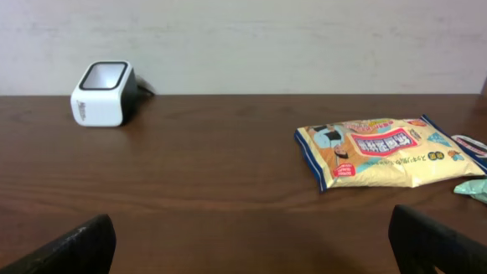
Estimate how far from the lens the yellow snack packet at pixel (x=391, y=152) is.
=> It's about 36.3 centimeters away.
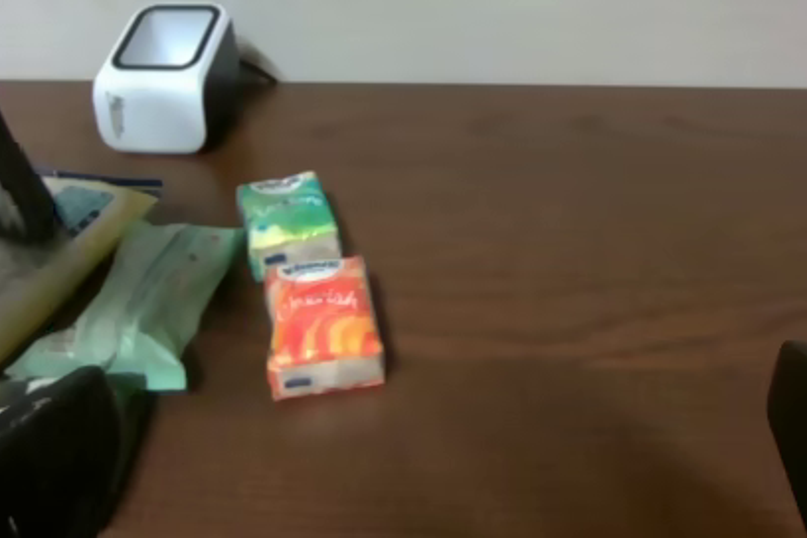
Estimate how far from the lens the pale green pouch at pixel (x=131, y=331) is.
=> It's about 29.2 centimeters away.
